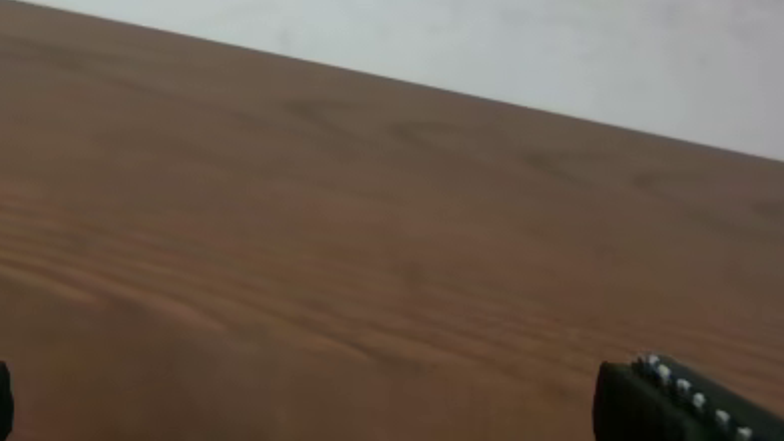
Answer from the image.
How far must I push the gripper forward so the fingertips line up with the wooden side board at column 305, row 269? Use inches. Still 9.8 inches.
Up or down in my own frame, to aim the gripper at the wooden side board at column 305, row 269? Shift down.
